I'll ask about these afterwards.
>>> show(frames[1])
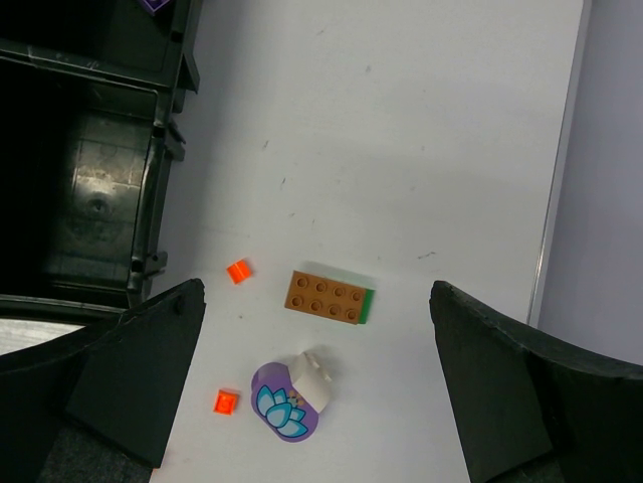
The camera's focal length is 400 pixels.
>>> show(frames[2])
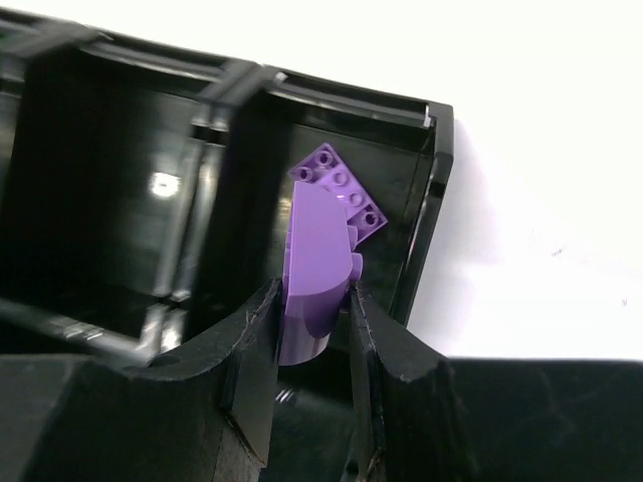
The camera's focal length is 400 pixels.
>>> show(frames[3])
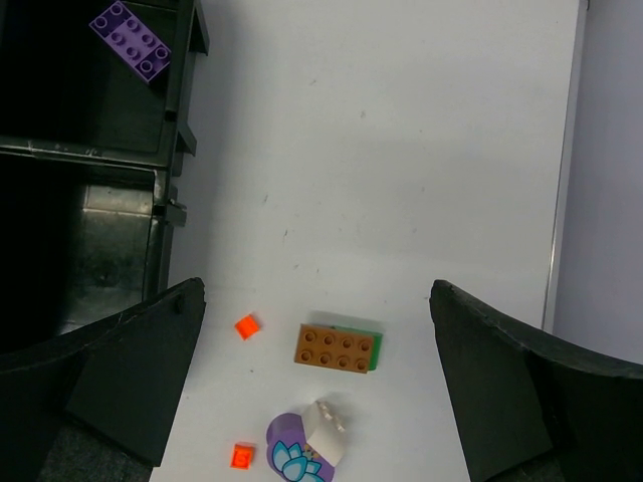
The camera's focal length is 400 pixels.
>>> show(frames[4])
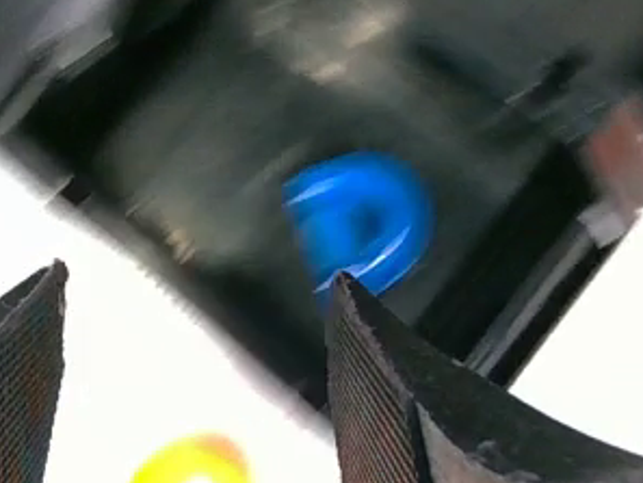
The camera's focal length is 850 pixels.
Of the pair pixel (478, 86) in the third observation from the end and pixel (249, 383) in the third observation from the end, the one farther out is pixel (478, 86) in the third observation from the end.
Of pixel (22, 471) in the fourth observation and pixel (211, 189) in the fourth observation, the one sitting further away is pixel (211, 189) in the fourth observation.
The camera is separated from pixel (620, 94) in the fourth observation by 24.5cm.
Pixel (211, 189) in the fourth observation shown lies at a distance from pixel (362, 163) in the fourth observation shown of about 5.8cm.
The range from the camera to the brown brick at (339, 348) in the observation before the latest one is 33.2cm.
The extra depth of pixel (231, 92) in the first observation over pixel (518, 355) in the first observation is 26.3cm.
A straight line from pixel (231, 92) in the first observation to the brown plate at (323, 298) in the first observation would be 19.5cm long.
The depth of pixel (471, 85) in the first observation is 38.6cm.
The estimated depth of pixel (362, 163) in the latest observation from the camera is 30.0cm.
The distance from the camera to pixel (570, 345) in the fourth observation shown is 32.3cm.
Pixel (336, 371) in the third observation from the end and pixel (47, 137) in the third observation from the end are 22.4cm apart.
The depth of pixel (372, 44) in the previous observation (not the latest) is 36.9cm.
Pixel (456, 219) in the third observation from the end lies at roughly 26.4cm from the camera.
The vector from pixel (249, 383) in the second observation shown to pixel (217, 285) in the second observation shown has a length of 16.1cm.
